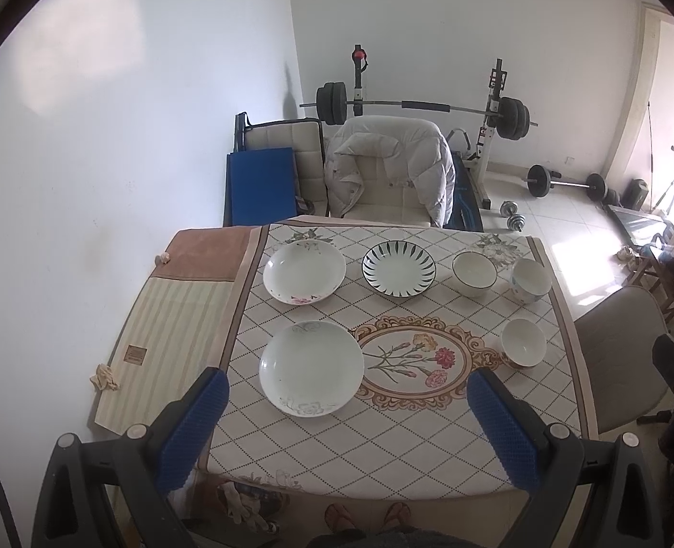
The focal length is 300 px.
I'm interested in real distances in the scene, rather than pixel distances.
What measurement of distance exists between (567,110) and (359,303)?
265.0 centimetres

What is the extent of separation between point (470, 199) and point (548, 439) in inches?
79.14

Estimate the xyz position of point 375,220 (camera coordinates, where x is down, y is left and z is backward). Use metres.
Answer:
(-0.246, -0.174, -1.326)

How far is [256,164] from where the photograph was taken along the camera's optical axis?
1.230 metres

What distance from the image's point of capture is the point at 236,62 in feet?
3.526

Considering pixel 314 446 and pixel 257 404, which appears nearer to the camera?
pixel 314 446

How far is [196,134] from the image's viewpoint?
3.089 feet

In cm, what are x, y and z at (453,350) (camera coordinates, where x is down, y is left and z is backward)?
(16.3, -24.8, -57.8)

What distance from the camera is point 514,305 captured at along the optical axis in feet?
2.067

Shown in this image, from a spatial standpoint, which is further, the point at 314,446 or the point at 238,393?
the point at 238,393

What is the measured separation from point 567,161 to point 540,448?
3.131 metres

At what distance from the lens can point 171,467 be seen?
0.070m

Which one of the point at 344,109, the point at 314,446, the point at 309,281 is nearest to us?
the point at 314,446

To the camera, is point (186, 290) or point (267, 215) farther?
point (267, 215)

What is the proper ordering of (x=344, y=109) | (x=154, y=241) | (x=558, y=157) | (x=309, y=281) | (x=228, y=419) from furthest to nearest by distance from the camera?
(x=558, y=157)
(x=344, y=109)
(x=154, y=241)
(x=309, y=281)
(x=228, y=419)

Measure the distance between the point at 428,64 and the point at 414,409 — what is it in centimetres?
228.8

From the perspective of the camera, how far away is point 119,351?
2.052 feet

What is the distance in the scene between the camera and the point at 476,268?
0.685 meters

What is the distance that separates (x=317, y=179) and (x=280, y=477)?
1.248 m

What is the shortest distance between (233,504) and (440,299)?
985mm

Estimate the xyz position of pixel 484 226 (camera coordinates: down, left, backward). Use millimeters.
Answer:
(-339, -1022, -1847)

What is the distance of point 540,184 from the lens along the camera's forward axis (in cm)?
197.0

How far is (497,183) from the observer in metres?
2.207
